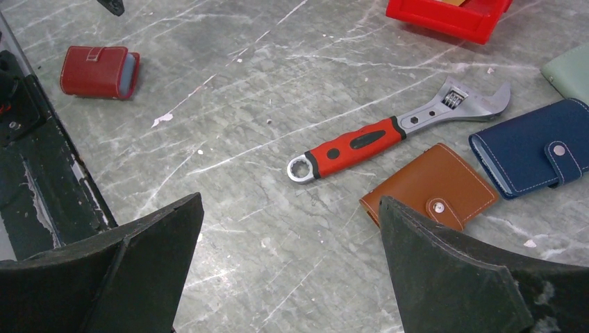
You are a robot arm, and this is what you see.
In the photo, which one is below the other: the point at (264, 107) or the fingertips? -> The fingertips.
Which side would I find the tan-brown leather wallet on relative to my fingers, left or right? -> Right.
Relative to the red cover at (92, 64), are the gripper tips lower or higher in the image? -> Lower.
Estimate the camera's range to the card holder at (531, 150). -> About 28.3 cm.
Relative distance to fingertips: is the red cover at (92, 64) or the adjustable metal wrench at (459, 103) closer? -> The adjustable metal wrench.
